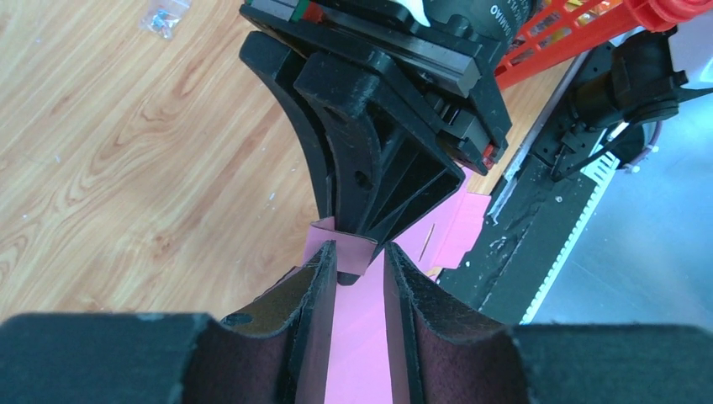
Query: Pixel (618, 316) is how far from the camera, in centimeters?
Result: 47.0cm
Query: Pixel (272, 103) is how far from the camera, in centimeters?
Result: 41.3cm
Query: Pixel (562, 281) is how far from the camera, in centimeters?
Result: 45.8cm
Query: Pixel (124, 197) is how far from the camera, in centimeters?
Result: 37.8cm
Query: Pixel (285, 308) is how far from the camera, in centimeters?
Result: 8.1cm
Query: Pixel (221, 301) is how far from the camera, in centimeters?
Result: 38.8cm
